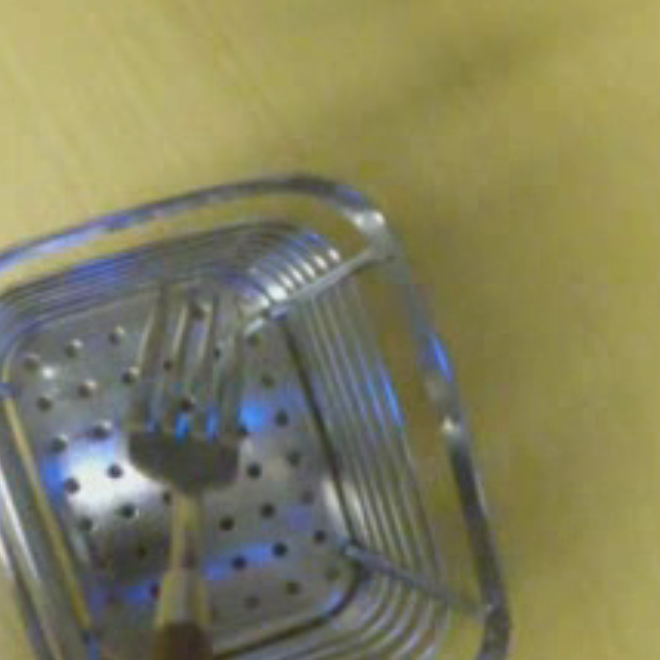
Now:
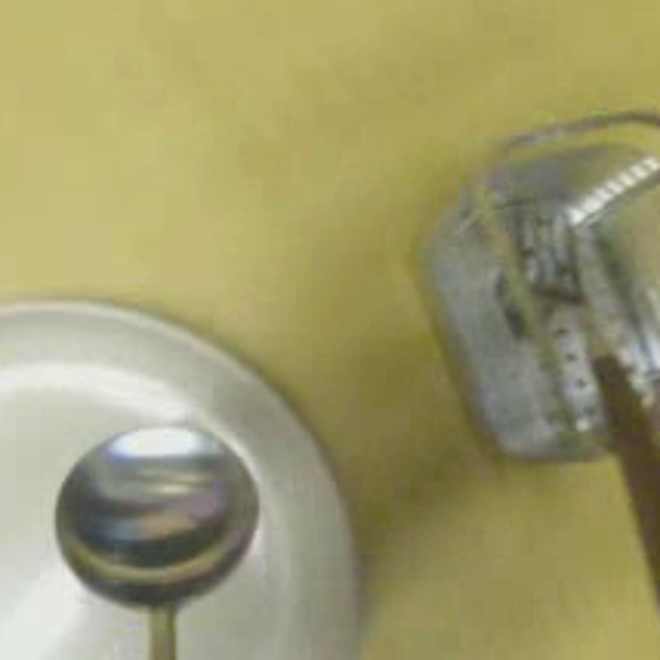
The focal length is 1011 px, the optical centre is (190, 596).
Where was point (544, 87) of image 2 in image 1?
[241, 87]
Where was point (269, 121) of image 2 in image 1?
out of view
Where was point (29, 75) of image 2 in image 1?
out of view
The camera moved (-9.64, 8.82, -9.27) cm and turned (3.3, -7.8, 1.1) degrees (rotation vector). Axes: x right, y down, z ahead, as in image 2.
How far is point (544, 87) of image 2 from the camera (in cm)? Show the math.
In image 1: (241, 87)
Lens distortion: too large to triangulate
Depth ≈ 33.6 cm
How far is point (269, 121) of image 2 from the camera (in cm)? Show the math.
In image 1: out of view, so can't triangulate
Depth ≈ 34.2 cm
